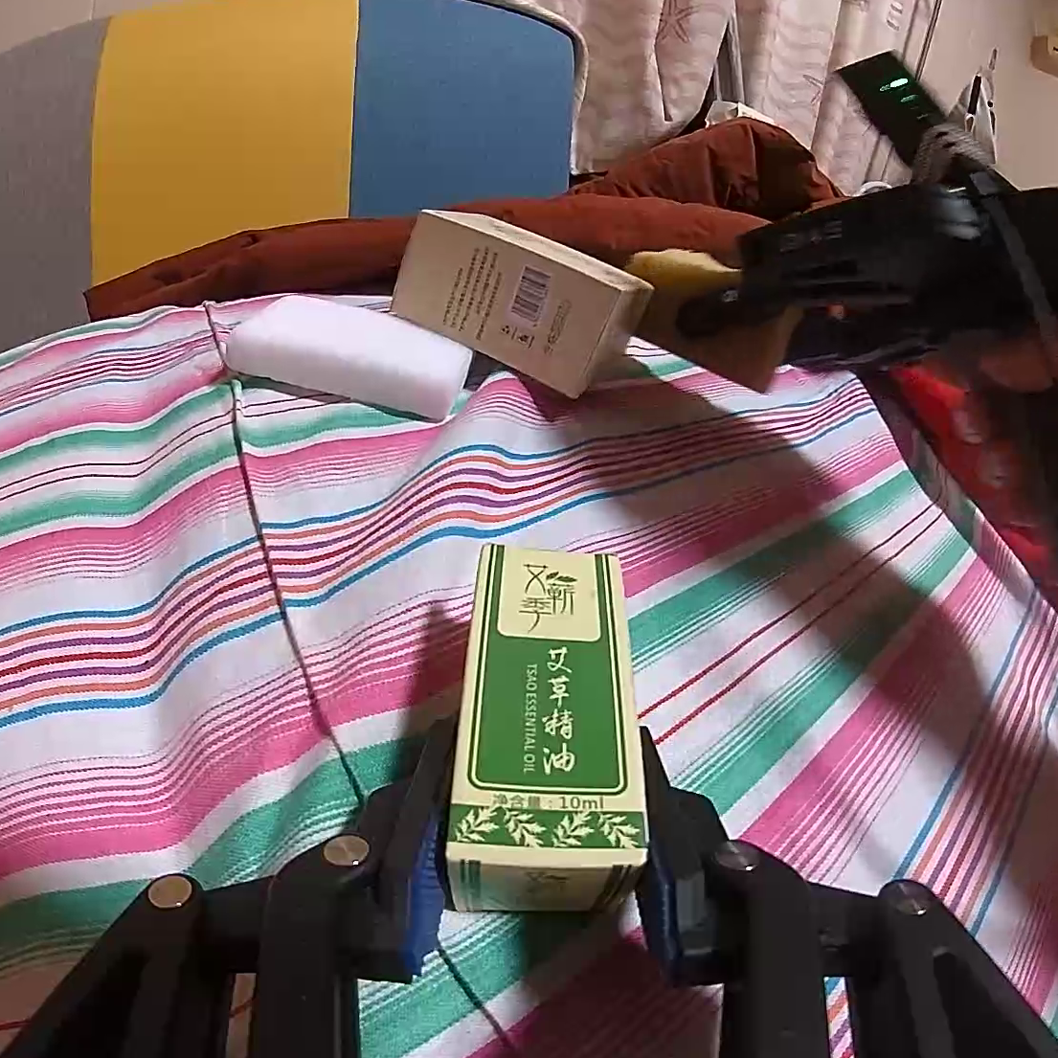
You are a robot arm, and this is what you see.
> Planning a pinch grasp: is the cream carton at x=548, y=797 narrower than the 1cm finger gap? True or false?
false
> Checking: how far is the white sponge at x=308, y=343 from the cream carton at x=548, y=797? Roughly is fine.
20cm
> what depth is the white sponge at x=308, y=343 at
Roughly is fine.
20cm
